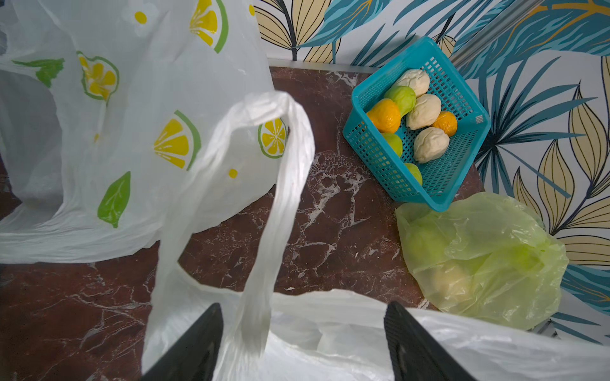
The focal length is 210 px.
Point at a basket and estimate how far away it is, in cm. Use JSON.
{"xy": [443, 172], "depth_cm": 46.6}
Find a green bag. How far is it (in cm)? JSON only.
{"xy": [486, 262], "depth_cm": 37.8}
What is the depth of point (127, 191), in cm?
22.4
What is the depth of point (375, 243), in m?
0.44
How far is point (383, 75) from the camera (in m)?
0.42
